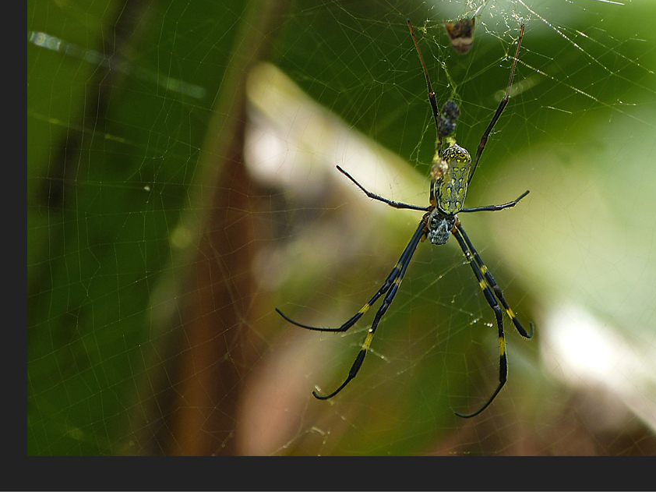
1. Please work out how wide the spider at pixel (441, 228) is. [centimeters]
6 cm
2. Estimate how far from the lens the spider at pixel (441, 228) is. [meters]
0.12 m
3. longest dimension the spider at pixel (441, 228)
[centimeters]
9 cm
